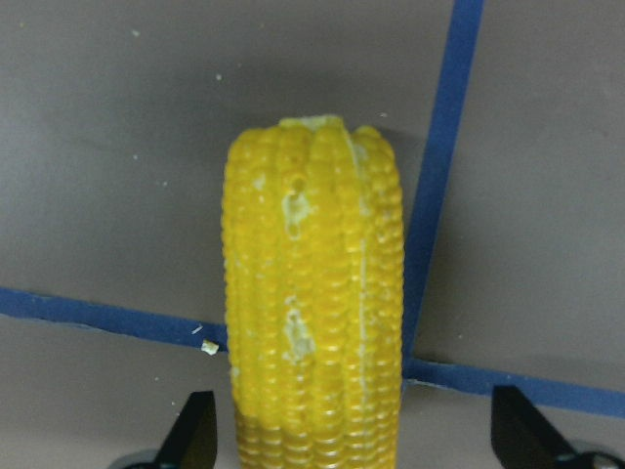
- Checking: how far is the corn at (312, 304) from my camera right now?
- 0.113 m
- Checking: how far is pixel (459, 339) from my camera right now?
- 0.165 m
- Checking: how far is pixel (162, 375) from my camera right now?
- 0.164 m
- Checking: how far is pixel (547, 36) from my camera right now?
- 0.153 m
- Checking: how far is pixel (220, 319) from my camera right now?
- 0.162 m
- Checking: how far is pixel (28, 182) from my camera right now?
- 0.155 m
